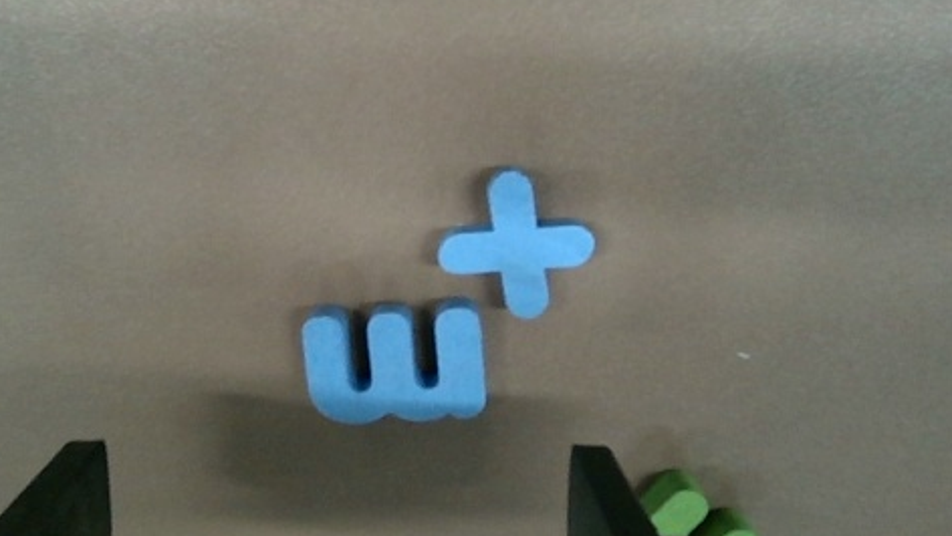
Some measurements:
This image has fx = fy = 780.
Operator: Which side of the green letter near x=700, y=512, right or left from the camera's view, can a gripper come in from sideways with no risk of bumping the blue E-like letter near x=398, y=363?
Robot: right
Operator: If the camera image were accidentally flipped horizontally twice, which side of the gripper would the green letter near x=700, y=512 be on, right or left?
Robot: right
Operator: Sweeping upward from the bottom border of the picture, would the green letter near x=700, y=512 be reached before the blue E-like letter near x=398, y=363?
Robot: yes
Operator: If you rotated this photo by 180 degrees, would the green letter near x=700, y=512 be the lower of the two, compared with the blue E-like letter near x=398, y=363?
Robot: no
